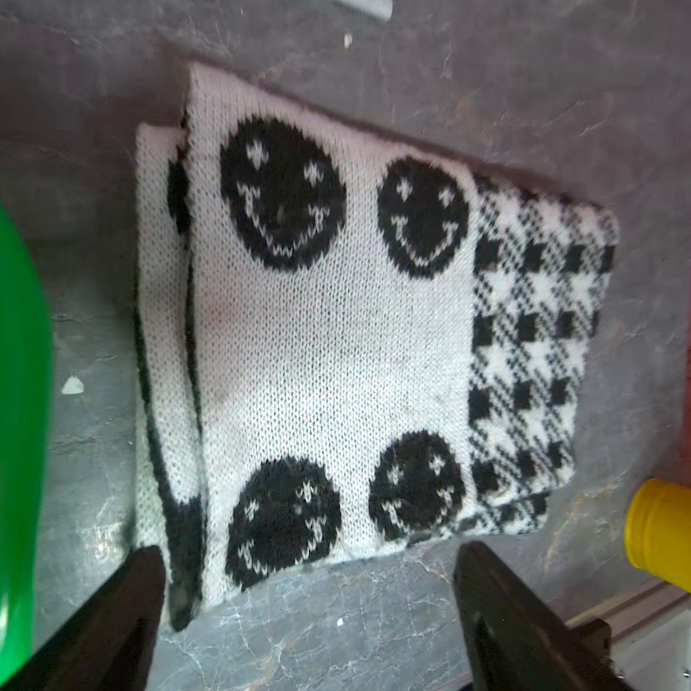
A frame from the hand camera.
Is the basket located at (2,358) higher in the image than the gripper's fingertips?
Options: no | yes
yes
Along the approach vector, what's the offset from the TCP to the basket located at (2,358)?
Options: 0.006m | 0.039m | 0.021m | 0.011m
0.021m
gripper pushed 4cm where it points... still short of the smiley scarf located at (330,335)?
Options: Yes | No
Yes
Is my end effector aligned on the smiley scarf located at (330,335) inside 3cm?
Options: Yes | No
Yes
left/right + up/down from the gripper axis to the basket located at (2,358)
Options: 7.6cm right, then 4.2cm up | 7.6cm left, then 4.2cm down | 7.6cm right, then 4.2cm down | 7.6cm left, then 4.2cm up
7.6cm left, then 4.2cm up
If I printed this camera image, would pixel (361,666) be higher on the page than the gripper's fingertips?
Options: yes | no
no
